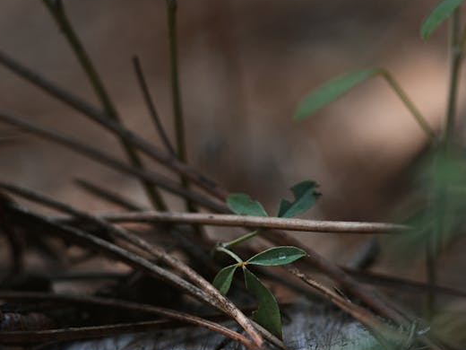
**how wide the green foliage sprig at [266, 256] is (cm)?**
2 centimeters

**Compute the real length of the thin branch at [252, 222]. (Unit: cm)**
8 centimeters

